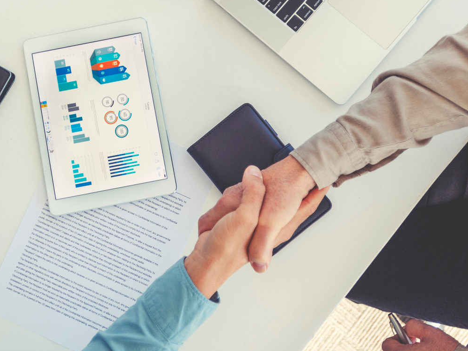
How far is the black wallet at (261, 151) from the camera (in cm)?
75.4
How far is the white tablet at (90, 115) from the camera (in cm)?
77.2
